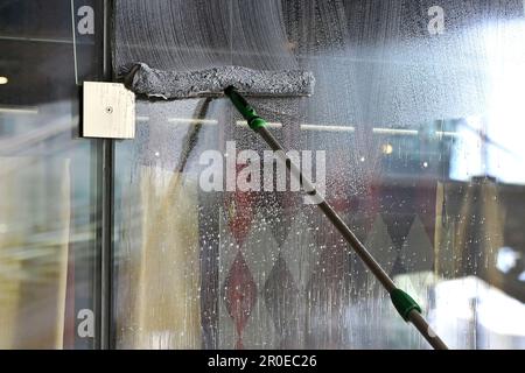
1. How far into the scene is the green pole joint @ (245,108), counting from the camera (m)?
I'd say 2.553 metres.
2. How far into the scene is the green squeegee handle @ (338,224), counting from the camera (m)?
I'd say 2.581 metres.
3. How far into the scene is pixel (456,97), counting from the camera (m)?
I'd say 2.765 metres.
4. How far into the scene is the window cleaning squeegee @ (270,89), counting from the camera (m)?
I'd say 2.598 metres.
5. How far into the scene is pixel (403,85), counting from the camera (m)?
I'd say 2.720 metres.
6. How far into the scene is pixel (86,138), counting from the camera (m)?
I'd say 2.484 metres.
